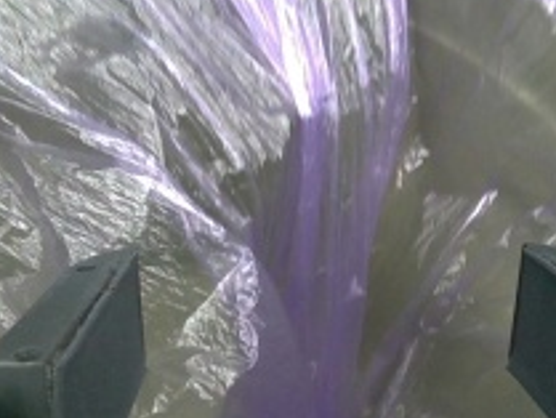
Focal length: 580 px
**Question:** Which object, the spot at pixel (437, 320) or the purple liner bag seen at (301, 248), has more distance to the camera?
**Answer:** The farther one is the spot at pixel (437, 320).

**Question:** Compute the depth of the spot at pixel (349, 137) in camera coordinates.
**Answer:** Roughly 148 mm from the viewpoint.

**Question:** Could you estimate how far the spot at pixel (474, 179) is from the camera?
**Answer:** Maybe 176 mm.

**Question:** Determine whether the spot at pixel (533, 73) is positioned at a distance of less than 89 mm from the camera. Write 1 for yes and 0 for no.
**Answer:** 0

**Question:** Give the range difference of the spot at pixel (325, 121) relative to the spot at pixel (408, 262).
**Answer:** -46 mm, approximately.

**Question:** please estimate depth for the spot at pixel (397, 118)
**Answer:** Maybe 158 mm.

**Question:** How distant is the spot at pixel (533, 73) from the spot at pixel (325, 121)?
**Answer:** The distance is about 54 mm.

